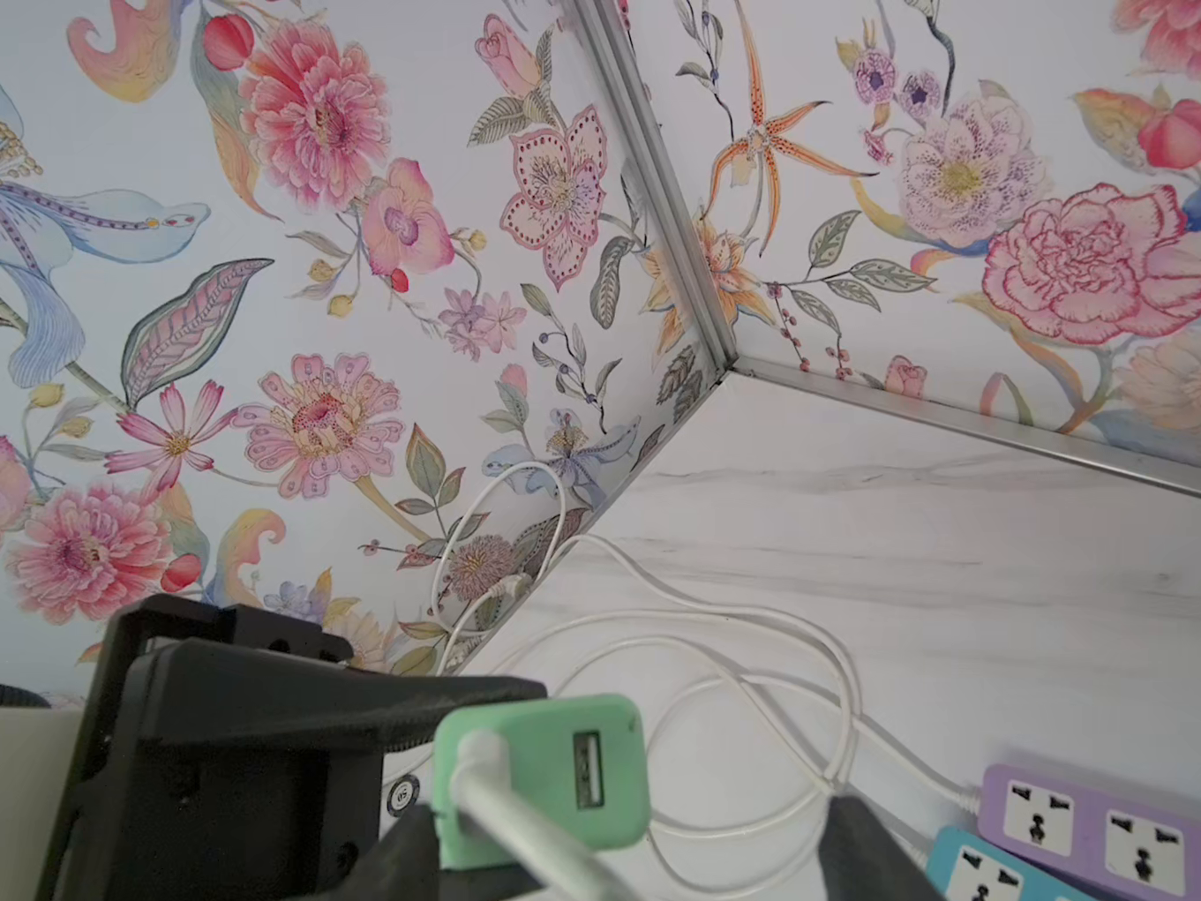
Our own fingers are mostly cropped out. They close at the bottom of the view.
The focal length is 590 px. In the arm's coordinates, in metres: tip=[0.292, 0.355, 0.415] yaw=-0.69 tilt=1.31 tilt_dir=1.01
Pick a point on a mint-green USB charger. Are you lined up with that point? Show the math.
Mint-green USB charger: pixel (566, 781)
Where the gripper would land if lowered straight down: (625, 845)
Offset right in the image ≈ -0.010 m
Offset up in the image ≈ 0.011 m
Image right, in the arm's axes = (cos(yaw), sin(yaw)) = (cos(-0.69), sin(-0.69)) = (0.771, -0.637)
Image up, in the arm's axes = (-sin(yaw), cos(yaw)) = (0.637, 0.771)
Move = offset right * image right + offset up * image up = -0.010 * (0.771, -0.637) + 0.011 * (0.637, 0.771) = (-0.001, 0.015) m
Target = tip + move = (0.292, 0.355) + (-0.001, 0.015) = (0.291, 0.370) m
Length of the move = sqrt((-0.001)^2 + 0.015^2) = 0.015 m
Lined up (within 0.02 m)? 0.015 < 0.02, so yes
